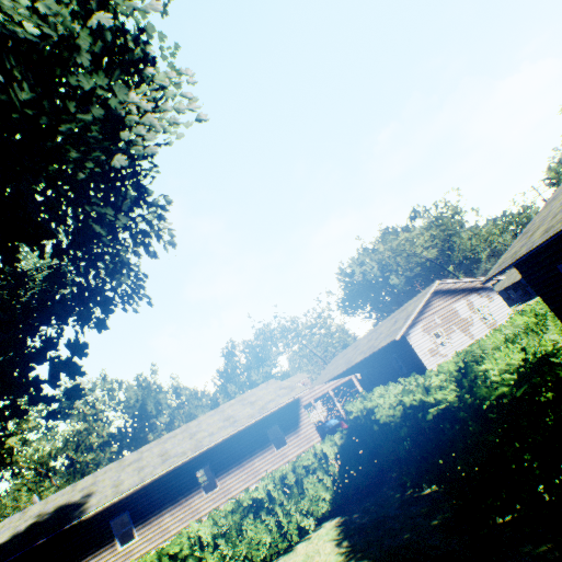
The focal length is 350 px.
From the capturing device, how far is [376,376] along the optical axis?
30161mm

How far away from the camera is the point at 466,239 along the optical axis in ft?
243

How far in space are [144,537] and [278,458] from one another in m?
8.68

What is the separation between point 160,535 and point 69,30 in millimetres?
22330

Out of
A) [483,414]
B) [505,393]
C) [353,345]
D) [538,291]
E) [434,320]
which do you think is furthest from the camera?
[353,345]

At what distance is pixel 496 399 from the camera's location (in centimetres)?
469

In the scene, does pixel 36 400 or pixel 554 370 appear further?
pixel 36 400

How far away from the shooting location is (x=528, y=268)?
14721 millimetres

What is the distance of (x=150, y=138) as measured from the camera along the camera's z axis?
907 cm

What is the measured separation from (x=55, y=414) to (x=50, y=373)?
1542mm

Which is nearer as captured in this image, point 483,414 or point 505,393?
point 505,393

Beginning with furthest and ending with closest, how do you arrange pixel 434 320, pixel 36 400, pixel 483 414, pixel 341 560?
pixel 434 320, pixel 36 400, pixel 341 560, pixel 483 414

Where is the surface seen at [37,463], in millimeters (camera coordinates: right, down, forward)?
(-35507, 26778, 48167)

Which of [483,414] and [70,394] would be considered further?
[70,394]

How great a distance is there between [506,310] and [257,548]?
26872mm

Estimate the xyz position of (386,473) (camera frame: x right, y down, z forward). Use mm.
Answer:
(4107, 7592, 13415)

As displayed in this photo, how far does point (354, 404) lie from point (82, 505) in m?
16.7

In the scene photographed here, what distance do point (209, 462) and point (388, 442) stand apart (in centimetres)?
1455

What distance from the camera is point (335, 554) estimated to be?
9184 millimetres

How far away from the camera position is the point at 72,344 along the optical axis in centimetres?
1197

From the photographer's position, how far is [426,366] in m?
24.7

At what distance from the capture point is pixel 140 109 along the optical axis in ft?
30.7

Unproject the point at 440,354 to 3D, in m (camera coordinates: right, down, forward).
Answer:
(11.50, 5.39, 25.44)
